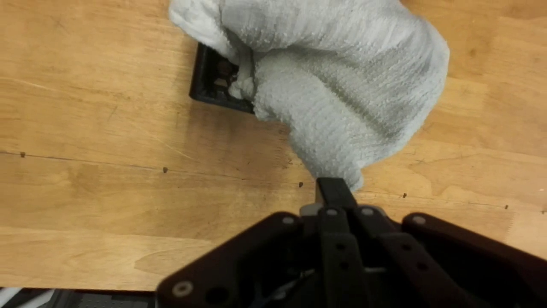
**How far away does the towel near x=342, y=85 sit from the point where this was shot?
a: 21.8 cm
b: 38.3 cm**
a

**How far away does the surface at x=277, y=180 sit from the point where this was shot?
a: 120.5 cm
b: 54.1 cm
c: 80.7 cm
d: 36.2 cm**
d

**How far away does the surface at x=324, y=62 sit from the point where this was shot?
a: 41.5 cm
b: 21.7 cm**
b

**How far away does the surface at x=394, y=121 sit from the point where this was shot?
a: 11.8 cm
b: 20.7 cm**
b

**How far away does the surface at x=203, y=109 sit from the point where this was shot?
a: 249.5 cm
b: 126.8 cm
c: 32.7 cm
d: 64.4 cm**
c

